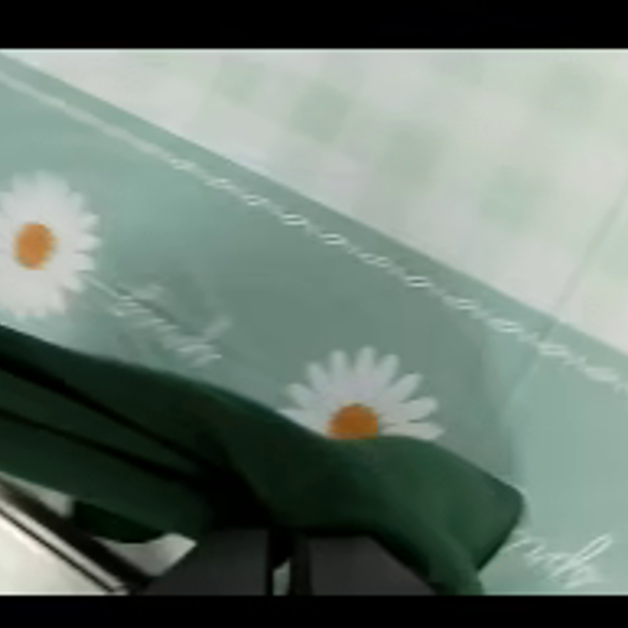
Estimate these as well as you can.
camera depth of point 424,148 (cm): 56
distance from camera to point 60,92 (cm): 61
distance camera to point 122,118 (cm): 61
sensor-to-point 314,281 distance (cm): 56
